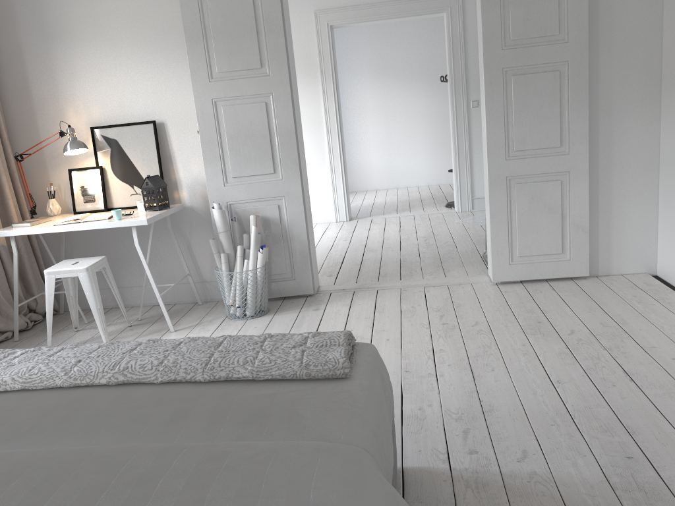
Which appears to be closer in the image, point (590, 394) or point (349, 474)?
point (349, 474)

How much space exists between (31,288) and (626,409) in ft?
13.0

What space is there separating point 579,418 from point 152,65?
352cm

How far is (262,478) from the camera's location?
121cm

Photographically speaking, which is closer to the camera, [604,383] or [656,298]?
[604,383]

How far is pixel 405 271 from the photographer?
15.8 feet

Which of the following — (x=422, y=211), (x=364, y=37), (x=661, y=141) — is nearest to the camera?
(x=661, y=141)

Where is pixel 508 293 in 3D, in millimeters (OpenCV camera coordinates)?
(1168, 291, 3991)

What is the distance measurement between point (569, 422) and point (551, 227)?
1.98 meters

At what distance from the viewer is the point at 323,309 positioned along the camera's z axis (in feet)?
13.3

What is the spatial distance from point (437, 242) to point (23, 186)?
3.61m

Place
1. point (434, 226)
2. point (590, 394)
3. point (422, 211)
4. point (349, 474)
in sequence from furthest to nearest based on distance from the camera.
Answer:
point (422, 211) > point (434, 226) > point (590, 394) > point (349, 474)

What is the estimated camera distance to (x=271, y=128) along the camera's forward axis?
4088mm

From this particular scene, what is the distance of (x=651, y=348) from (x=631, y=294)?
86 centimetres

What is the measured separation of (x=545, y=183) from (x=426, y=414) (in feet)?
7.02

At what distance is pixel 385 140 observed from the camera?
9.79 metres

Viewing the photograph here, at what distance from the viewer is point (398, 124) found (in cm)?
971

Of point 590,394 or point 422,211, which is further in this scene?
point 422,211

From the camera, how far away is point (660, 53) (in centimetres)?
379

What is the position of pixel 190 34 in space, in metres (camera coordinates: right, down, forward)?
(-0.99, -1.45, 3.92)

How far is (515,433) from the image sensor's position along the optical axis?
7.58 ft

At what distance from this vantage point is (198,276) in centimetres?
448

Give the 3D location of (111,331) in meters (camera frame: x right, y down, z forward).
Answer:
(-1.56, 0.56, 4.05)
